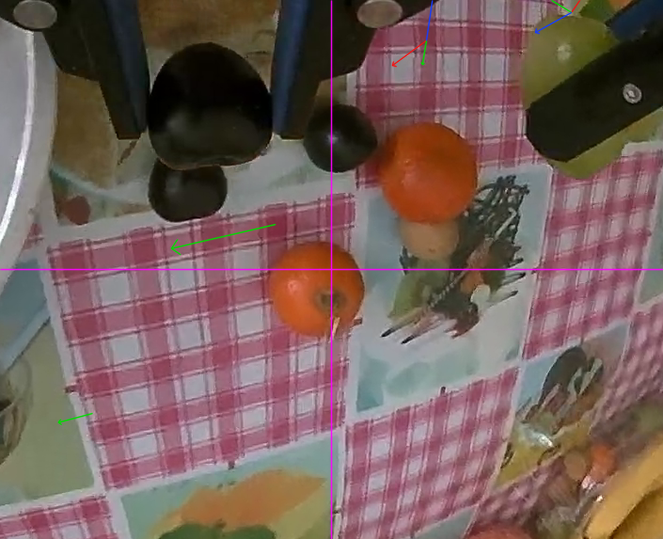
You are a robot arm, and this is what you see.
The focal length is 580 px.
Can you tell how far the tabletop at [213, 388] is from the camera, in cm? Along the camera's viewing axis, the tabletop at [213, 388] is 24.0cm out.
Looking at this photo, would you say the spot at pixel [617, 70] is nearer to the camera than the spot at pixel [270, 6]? yep
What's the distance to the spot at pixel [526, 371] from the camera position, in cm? Seen from the camera, the spot at pixel [526, 371] lies at a depth of 34.5cm.
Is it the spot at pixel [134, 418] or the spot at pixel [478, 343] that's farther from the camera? Between the spot at pixel [134, 418] and the spot at pixel [478, 343], the one lying at greater depth is the spot at pixel [478, 343].
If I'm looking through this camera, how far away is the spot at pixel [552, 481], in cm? The z-distance from the camera to the spot at pixel [552, 481] is 43.6cm.
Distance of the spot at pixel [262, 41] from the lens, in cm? In camera coordinates, the spot at pixel [262, 41] has a depth of 19.1cm.
